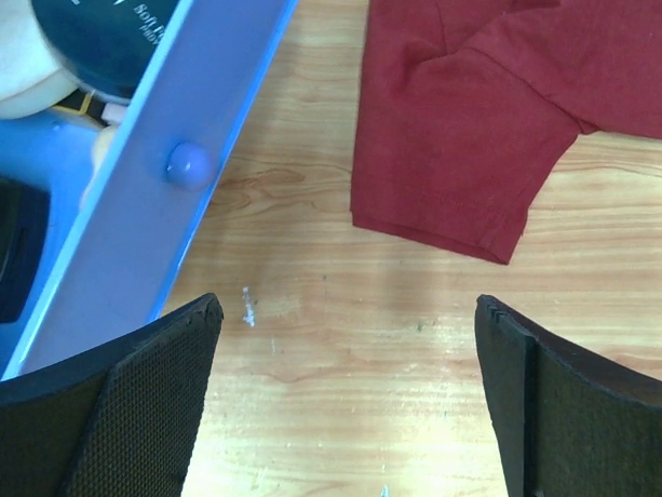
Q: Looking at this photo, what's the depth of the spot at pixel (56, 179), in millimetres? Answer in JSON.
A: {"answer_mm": 228}
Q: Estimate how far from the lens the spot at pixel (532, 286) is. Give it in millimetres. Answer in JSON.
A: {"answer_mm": 280}
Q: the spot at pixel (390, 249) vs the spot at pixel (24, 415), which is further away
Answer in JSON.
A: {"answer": "spot at pixel (390, 249)"}
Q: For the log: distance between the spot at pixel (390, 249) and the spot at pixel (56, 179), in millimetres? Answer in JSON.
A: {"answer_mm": 182}
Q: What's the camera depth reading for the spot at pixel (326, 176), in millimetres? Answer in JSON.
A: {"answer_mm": 303}
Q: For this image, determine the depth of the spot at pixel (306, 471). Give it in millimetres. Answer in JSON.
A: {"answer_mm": 280}
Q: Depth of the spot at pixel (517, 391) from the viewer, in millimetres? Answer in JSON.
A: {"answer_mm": 104}
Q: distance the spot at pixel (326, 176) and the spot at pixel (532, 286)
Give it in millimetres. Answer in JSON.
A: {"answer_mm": 148}
